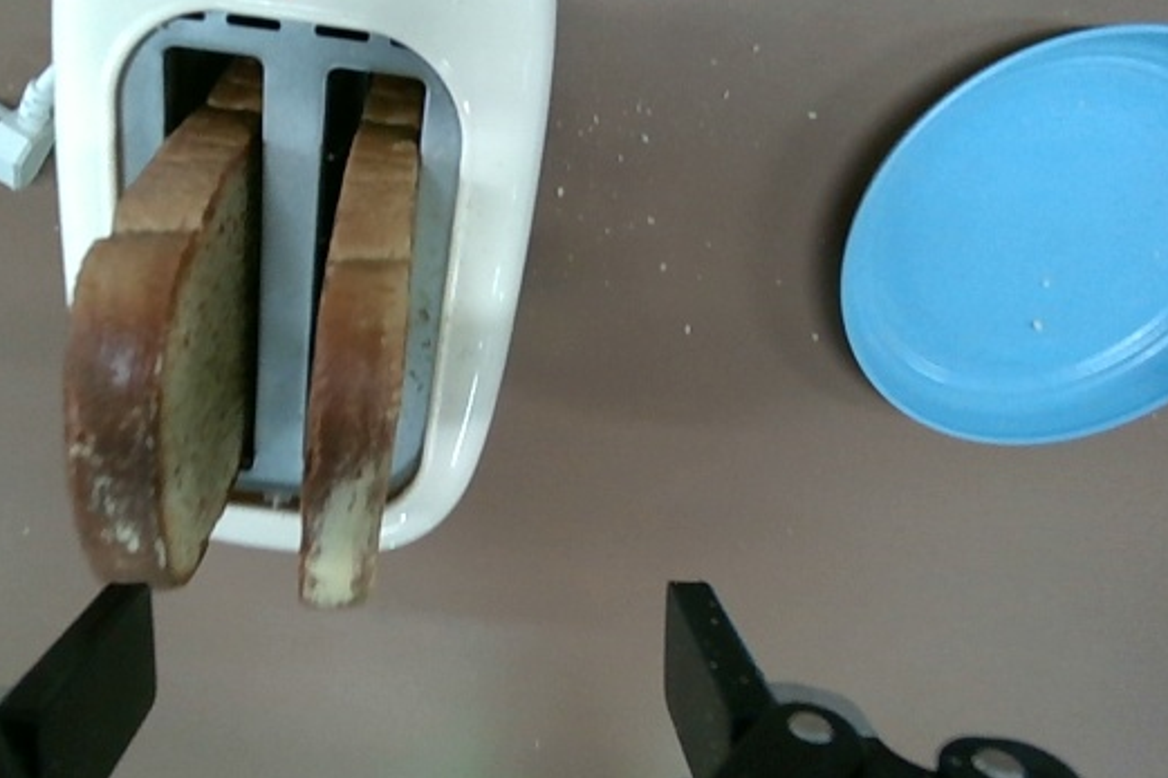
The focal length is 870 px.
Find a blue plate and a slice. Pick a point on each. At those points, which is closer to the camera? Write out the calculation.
Blue plate: pixel (1009, 256), depth ≈ 39.9 cm
Slice: pixel (158, 373), depth ≈ 17.4 cm
Depths: 17.4 < 39.9
Closer to the camera: slice
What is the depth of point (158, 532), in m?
0.189
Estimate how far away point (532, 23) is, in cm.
21.4
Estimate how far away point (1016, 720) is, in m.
0.532
